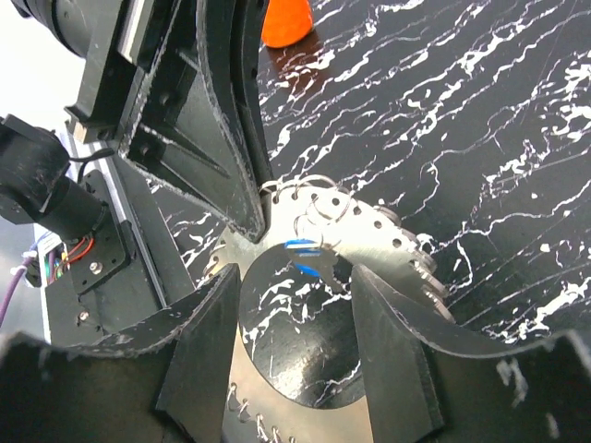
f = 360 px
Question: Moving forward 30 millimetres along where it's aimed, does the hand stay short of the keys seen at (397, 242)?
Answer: no

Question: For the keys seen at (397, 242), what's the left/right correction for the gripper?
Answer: Just about 45 millimetres to the right.

